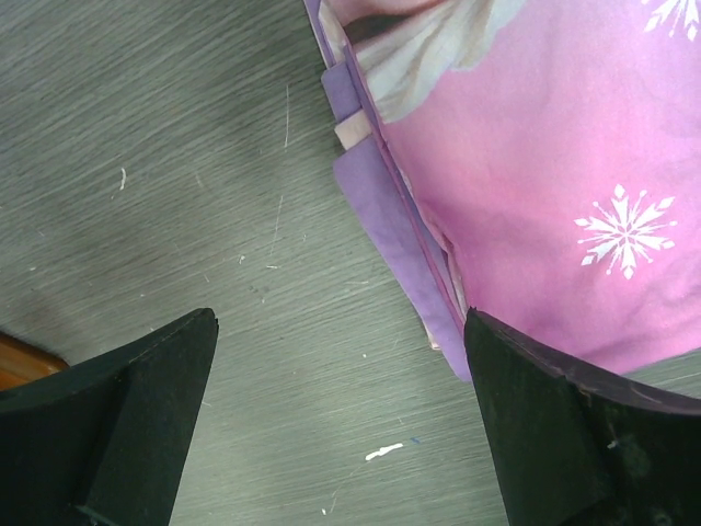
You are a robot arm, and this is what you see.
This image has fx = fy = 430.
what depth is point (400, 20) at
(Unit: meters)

Looks like 0.153 m.

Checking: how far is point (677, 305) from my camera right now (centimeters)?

Roughly 19.9 cm.

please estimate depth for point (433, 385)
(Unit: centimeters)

Estimated at 27.8 cm.

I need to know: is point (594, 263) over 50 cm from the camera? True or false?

False

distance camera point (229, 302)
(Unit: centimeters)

Depth: 25.5 cm.

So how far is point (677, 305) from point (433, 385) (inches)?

About 5.5 in apart.

